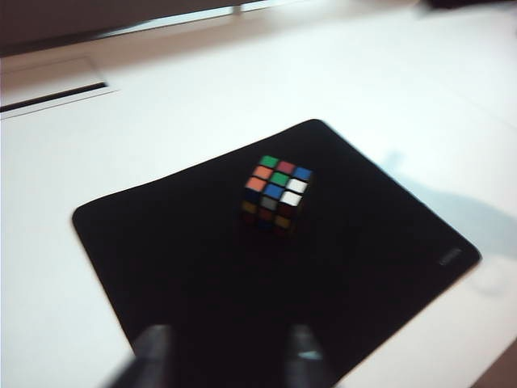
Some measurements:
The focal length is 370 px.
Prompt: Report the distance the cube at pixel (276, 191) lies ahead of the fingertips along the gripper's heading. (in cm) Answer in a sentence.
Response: Along the tool axis, the cube at pixel (276, 191) sits beyond the tool tip by 25.8 cm.

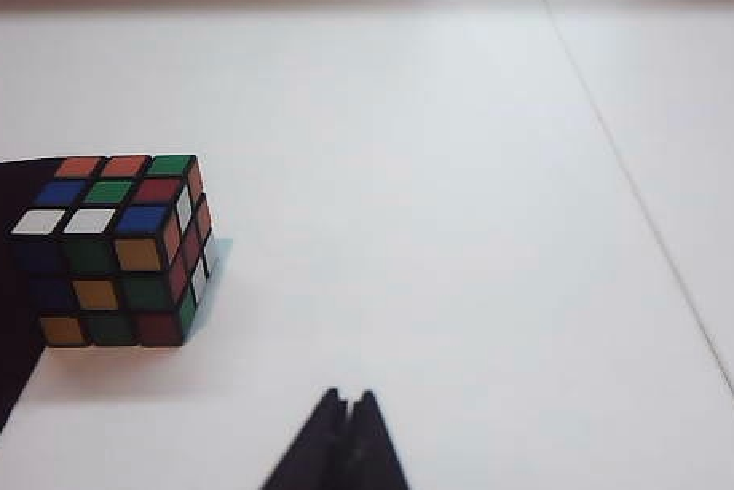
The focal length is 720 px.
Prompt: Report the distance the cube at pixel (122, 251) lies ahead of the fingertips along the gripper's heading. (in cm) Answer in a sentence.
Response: Along the tool axis, the cube at pixel (122, 251) sits beyond the tool tip by 14.6 cm.

